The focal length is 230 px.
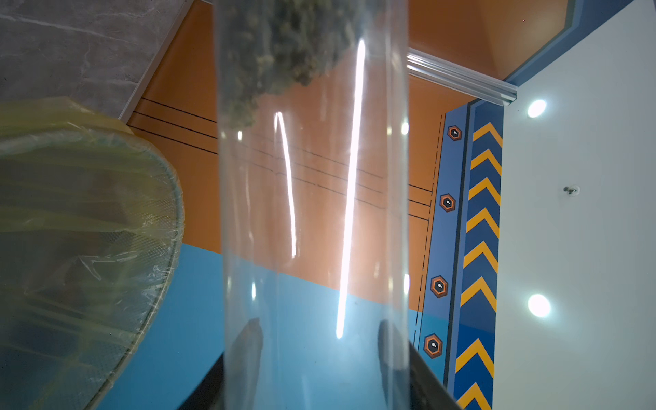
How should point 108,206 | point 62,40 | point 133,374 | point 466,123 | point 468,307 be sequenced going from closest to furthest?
point 108,206 → point 62,40 → point 133,374 → point 468,307 → point 466,123

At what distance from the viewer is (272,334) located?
0.245 ft

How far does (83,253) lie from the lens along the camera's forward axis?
265 mm

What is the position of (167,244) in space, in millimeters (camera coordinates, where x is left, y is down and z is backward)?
(200, 53, -299)

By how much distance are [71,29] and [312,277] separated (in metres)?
0.556

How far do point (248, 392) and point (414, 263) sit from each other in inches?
21.15

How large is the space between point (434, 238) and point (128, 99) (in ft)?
2.488

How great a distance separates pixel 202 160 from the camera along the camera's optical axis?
54.0 centimetres

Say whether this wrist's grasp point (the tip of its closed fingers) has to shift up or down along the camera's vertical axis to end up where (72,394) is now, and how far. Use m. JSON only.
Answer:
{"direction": "down", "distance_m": 0.125}

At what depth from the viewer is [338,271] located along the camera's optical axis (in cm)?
8.4

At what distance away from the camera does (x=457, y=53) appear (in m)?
0.623

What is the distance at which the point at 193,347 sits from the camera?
45.2 cm

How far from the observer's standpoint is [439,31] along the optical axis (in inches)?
23.02

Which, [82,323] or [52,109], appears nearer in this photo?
[52,109]

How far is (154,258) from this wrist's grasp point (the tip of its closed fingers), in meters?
0.296

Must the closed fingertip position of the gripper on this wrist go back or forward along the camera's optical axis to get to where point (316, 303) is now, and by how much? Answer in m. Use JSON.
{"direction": "back", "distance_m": 0.017}

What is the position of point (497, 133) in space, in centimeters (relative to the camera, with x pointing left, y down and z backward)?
(-51.8, -18.3, -67.1)

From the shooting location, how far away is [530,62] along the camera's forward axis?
0.595 metres

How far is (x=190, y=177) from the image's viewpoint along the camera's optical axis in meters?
0.528

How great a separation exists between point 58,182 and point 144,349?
35.8 cm

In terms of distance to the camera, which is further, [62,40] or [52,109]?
[62,40]

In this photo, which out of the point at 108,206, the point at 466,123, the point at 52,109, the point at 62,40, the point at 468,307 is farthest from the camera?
the point at 466,123

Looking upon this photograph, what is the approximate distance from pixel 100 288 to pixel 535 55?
0.964m

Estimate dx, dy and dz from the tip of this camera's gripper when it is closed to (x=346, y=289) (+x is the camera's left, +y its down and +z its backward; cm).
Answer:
(-0.8, -2.2, 1.5)

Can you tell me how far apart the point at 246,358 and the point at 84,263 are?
1.031 feet

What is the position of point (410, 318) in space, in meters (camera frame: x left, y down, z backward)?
(-0.203, 0.249, -0.518)

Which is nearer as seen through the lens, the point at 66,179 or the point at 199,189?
the point at 66,179
